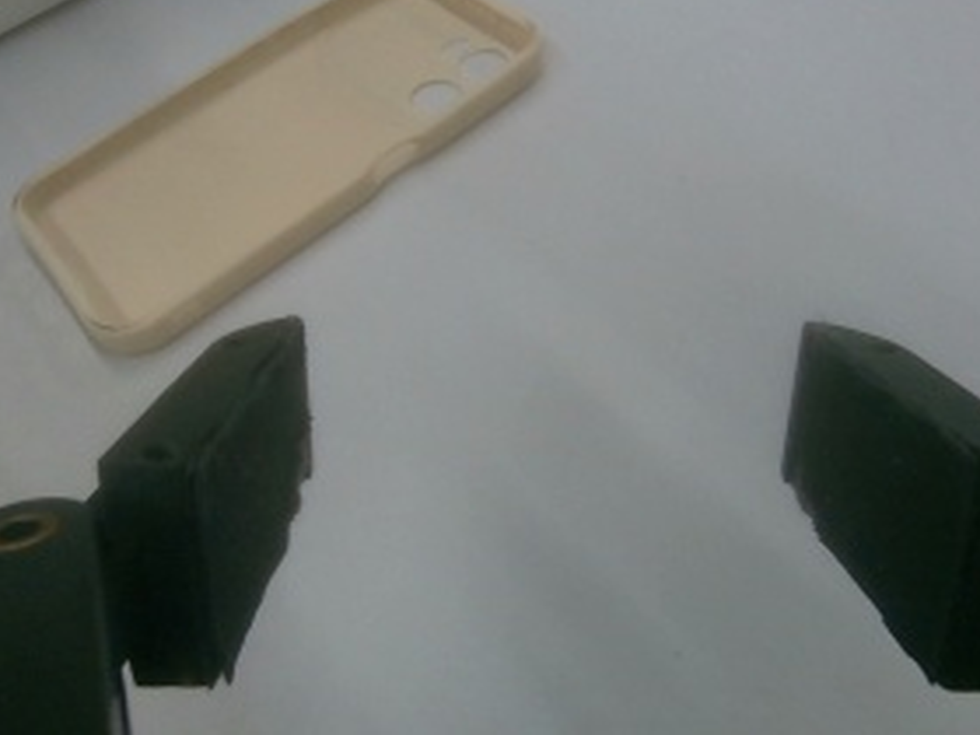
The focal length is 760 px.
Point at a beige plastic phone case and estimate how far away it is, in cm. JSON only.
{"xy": [169, 215], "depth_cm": 23.9}
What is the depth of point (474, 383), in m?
0.197
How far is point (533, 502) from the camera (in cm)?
17.8
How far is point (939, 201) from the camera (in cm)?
21.0
